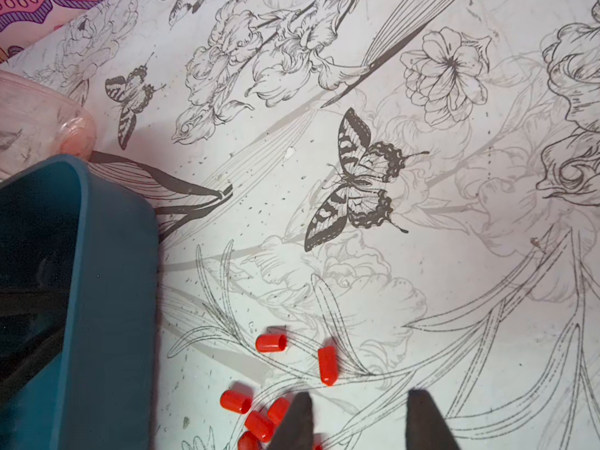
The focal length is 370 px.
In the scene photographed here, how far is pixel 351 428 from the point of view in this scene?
0.196 metres

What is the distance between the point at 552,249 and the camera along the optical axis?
16.1 cm

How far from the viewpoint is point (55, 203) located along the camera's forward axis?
33.0cm

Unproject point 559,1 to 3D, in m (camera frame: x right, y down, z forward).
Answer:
(0.146, -0.118, 0.182)

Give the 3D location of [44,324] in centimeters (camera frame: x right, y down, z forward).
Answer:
(-15.4, 5.6, 26.2)

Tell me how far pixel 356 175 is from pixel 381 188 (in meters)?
0.020

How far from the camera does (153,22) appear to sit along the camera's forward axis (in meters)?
0.397

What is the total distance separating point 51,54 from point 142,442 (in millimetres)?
449

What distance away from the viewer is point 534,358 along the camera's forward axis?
0.157 m

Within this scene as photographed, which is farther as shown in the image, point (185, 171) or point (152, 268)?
point (185, 171)

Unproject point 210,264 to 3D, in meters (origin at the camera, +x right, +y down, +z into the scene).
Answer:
(-0.060, 0.025, 0.276)

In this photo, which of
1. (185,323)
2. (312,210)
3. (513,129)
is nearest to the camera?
(513,129)

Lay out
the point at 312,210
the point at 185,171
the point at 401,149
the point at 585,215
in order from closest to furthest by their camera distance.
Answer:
the point at 585,215
the point at 401,149
the point at 312,210
the point at 185,171

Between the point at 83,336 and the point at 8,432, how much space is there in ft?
0.551

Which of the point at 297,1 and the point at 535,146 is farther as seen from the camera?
the point at 297,1

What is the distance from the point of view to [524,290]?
6.46 inches

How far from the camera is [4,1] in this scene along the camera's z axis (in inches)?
20.33

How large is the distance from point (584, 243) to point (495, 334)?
0.057 meters

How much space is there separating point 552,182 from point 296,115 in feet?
0.559

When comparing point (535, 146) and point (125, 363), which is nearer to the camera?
point (535, 146)

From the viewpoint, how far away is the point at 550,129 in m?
0.172

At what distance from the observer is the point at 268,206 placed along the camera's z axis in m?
0.261

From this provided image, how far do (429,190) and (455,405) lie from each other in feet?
0.334
